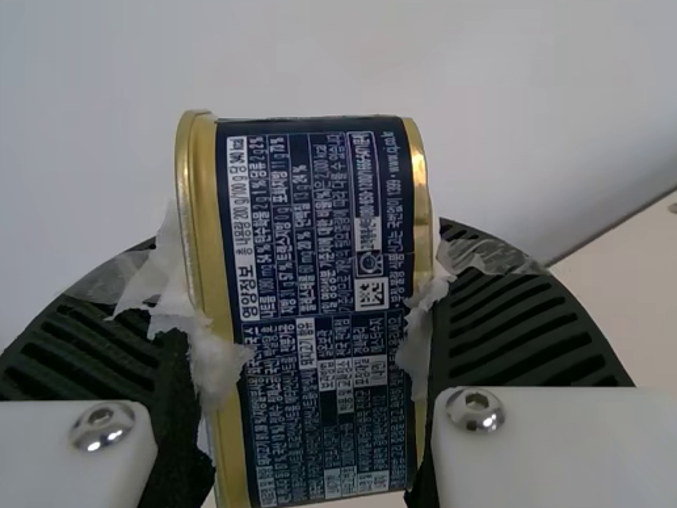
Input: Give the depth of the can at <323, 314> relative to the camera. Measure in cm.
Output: Measured from the camera, the can at <323, 314> is 10.2 cm away.
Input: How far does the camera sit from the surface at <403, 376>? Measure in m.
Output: The depth of the surface at <403, 376> is 0.107 m.
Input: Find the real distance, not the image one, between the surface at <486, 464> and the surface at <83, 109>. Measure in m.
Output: A straight line from the surface at <486, 464> to the surface at <83, 109> would be 0.299 m long.
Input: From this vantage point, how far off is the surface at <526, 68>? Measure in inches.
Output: The range from the camera to the surface at <526, 68> is 15.1 in.
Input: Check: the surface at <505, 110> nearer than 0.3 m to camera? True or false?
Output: false
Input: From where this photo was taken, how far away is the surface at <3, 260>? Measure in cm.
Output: Relative to the camera, the surface at <3, 260> sits at a depth of 31.6 cm.
